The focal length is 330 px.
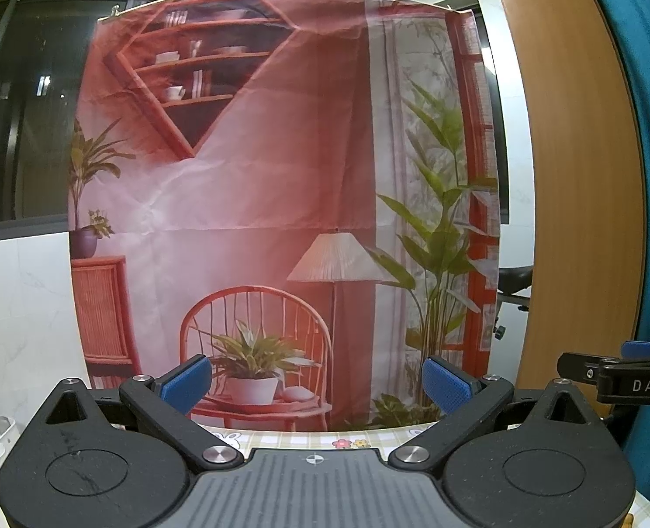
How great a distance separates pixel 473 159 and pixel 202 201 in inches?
29.34

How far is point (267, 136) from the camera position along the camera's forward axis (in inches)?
30.07

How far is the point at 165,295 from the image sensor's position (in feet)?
2.524

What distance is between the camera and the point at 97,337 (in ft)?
2.448

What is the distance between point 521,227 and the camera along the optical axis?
1241 millimetres

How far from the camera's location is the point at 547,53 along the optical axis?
0.581 meters

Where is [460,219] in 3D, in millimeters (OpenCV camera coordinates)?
(374, -126, 845)

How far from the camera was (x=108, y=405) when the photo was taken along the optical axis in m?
0.075

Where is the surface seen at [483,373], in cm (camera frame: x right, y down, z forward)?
(50.0, 33.5, 89.8)

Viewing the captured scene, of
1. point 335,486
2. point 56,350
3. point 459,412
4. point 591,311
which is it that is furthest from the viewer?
point 56,350

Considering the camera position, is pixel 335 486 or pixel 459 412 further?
pixel 459 412

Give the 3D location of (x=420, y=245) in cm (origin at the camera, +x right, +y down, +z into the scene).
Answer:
(25.0, -5.1, 83.8)

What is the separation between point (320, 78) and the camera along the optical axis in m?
0.759

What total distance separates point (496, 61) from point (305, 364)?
162.1cm

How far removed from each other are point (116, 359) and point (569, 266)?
1222 mm

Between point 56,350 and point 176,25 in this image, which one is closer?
point 176,25

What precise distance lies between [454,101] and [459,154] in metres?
0.166

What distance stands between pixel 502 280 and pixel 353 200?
0.662 m

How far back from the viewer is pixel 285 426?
845 millimetres

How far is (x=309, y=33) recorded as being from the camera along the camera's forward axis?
0.735 m

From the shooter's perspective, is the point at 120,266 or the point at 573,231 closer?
the point at 573,231

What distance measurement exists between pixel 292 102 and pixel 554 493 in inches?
33.90

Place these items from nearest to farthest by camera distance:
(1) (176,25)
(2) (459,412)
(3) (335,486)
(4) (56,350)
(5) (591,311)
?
1. (3) (335,486)
2. (2) (459,412)
3. (5) (591,311)
4. (1) (176,25)
5. (4) (56,350)
